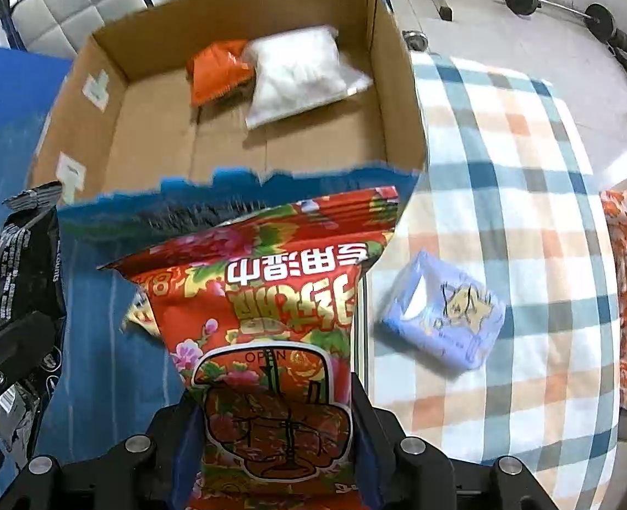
depth at the surface at (289, 242) = 9.5 centimeters
depth at the surface at (551, 244) = 28.8 centimeters
depth at the surface at (80, 131) = 29.2 centimeters
depth at the surface at (225, 1) = 26.8 centimeters
depth at the surface at (314, 406) = 8.9 centimeters
depth at the surface at (193, 37) = 30.7 centimeters
Euclidean the surface at (289, 242)–the surface at (80, 131) = 34.2 centimeters
the surface at (459, 324) range from camera = 25.2 centimeters
